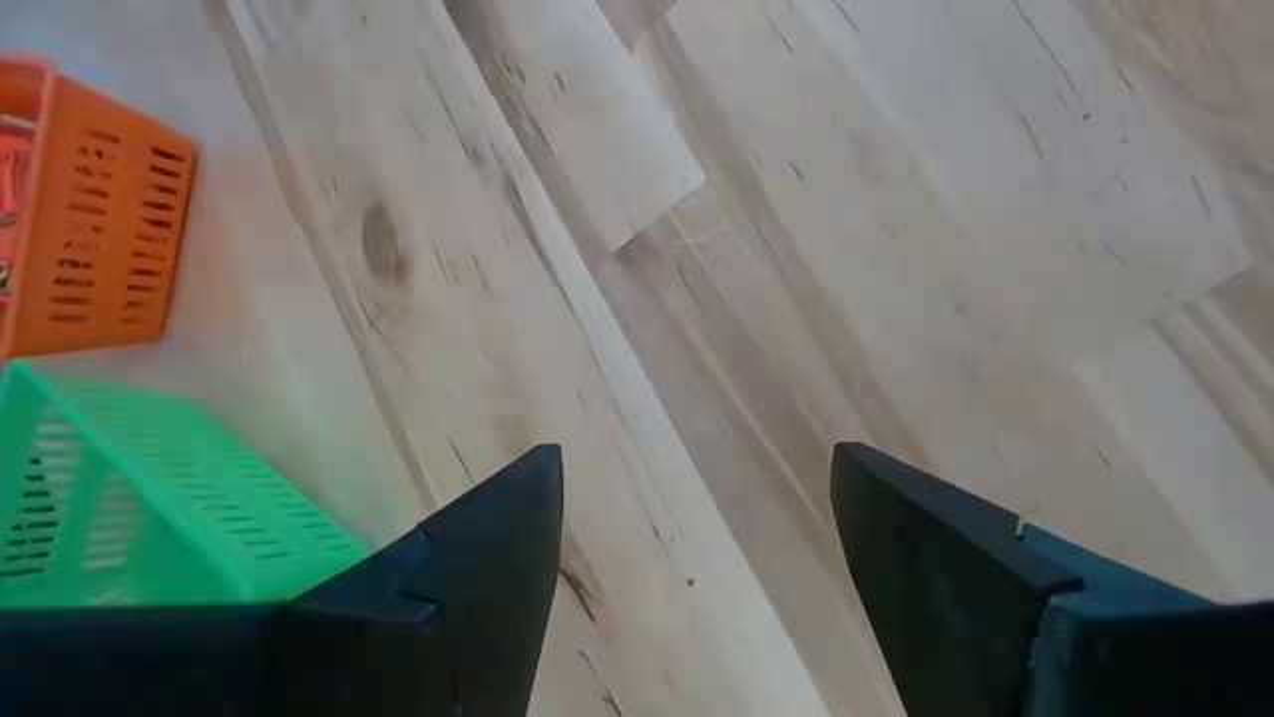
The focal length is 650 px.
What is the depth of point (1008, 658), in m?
0.064
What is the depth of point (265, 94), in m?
0.262
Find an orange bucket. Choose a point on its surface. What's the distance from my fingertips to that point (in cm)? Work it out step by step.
Where the fingertips would meet: pixel (715, 474), depth ≈ 10.9 cm
Orange bucket: pixel (94, 162), depth ≈ 23.9 cm
Forward = object depth − fingertip depth = 23.9 − 10.9 = 13.0 cm
Right of the fingertips ≈ -21.9 cm
Down from the fingertips ≈ -9.4 cm
Distance = √(forward² + right² + down²) = √(13.0² + (-21.9)² + (-9.4)²) = 27.1 cm
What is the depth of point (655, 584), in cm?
18.0
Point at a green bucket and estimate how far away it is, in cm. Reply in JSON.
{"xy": [213, 534], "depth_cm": 18.4}
